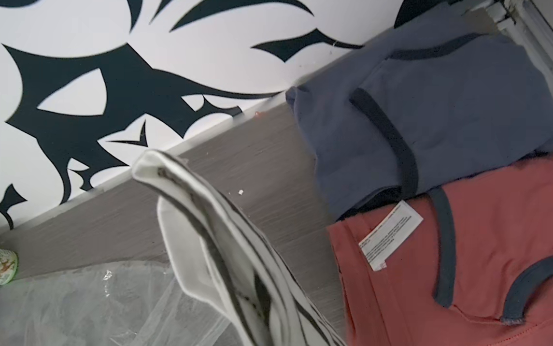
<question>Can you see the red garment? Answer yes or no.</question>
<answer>yes</answer>
